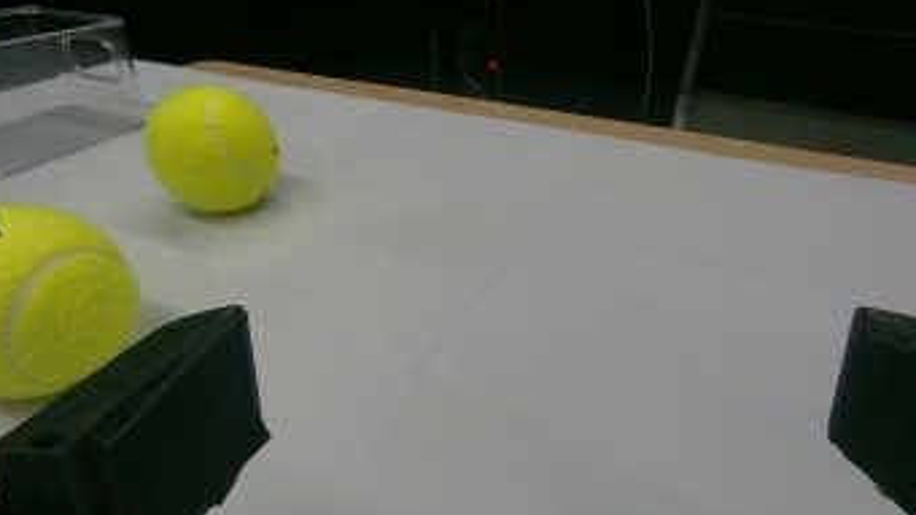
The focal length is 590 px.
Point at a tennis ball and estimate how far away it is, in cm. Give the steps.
Location: (30, 279)
Edges: (32, 203), (32, 395)
Size in the image = 395 - 203 = 192 px
Real size ≈ 6.3 cm
Distance = focal length × real size / size in the image = 590 × 6.3 / 192 = 19.4 cm
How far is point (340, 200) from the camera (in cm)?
33.6
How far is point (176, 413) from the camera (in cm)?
6.9
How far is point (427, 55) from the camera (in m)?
1.392
